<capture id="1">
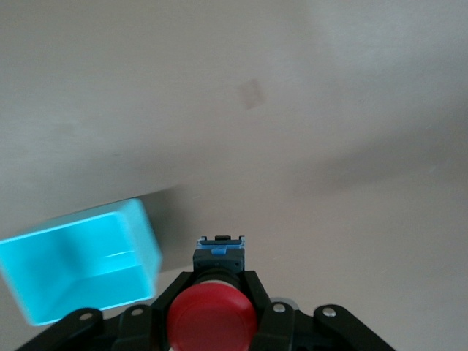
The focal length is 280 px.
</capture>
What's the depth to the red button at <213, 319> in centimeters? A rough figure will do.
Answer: 11
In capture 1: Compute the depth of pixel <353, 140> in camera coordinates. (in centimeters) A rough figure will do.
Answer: 34
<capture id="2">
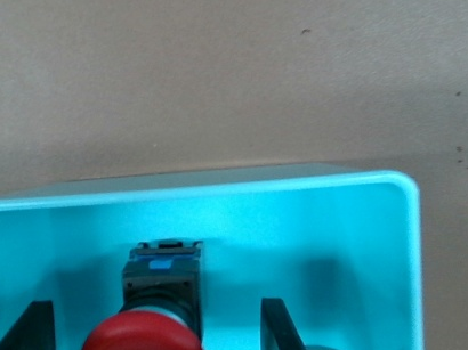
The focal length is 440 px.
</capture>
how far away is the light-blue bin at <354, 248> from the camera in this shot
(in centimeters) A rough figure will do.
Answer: 18
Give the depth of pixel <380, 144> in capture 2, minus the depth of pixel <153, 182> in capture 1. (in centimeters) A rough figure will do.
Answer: -15
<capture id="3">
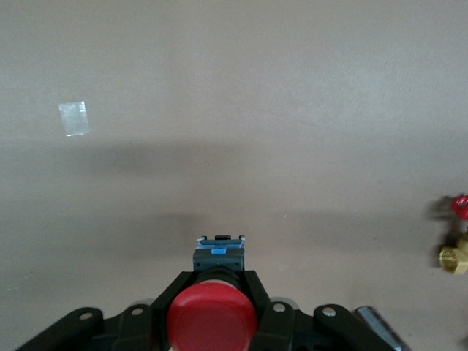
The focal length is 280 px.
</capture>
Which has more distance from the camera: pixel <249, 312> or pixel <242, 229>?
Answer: pixel <242, 229>
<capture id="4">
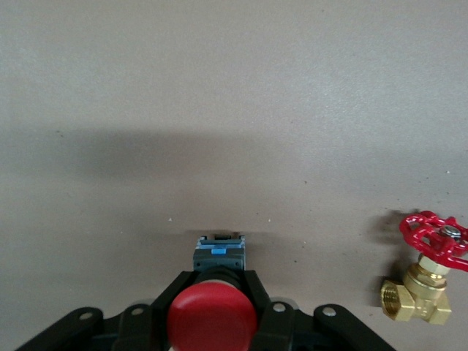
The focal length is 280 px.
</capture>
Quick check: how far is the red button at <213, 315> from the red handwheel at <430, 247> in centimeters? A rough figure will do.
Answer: 13
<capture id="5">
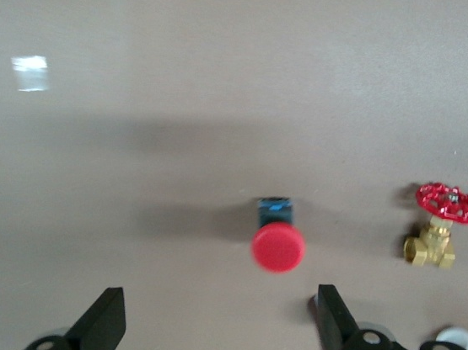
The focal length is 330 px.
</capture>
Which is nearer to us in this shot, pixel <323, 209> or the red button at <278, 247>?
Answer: red button at <278, 247>
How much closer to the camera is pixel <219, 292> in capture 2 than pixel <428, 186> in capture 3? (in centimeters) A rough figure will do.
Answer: 6
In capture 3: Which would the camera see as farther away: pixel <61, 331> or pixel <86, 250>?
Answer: pixel <86, 250>
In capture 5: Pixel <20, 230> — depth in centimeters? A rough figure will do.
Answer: 33
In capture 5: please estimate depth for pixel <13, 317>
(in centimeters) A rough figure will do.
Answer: 36
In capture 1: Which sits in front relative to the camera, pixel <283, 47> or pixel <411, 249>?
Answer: pixel <283, 47>
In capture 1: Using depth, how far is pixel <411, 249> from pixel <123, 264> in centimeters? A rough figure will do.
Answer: 39
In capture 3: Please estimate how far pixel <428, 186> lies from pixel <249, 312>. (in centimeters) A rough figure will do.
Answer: 24
